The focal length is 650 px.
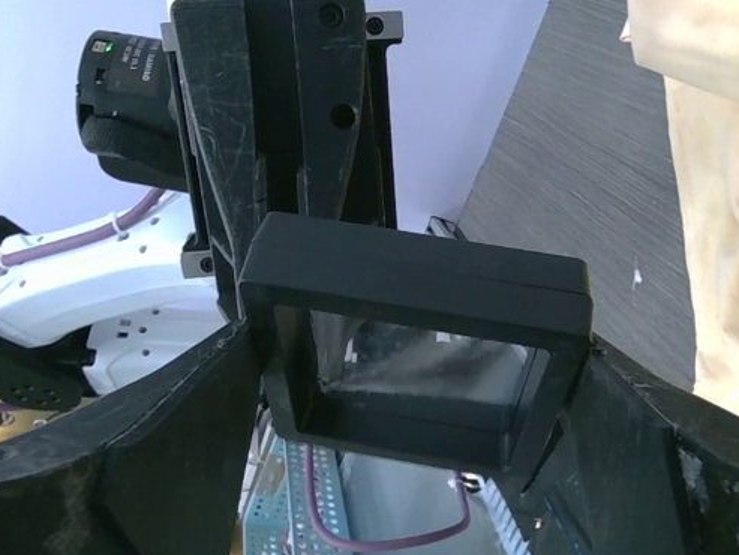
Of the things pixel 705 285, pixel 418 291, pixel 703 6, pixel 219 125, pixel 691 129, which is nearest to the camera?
pixel 418 291

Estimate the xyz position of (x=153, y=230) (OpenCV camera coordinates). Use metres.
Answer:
(-0.124, -0.028, 0.387)

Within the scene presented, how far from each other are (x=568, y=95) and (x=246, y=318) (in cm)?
51.5

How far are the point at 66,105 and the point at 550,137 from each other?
0.494 m

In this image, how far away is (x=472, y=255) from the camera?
0.426ft

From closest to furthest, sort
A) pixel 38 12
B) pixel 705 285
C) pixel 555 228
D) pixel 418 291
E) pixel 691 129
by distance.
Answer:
pixel 418 291
pixel 705 285
pixel 691 129
pixel 555 228
pixel 38 12

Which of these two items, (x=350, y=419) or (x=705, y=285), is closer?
(x=350, y=419)

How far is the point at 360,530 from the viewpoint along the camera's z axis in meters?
0.828

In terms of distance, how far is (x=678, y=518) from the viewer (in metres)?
0.080

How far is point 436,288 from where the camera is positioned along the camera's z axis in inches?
4.94

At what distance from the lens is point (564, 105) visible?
578 mm

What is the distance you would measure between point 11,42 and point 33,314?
374 mm

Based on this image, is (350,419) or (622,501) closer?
(622,501)

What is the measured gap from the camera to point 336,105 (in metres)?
0.201

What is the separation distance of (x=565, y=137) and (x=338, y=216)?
431 millimetres

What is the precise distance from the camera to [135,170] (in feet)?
1.047

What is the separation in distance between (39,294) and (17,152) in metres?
0.371

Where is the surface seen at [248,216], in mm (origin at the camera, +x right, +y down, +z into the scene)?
(-34, -17, 189)

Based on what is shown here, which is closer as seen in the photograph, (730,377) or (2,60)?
(730,377)

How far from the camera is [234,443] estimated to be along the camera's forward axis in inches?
5.07

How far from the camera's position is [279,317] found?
13.5 centimetres

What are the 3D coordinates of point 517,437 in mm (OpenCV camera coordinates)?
(35, 38, 152)

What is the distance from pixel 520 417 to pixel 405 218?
67.3 centimetres
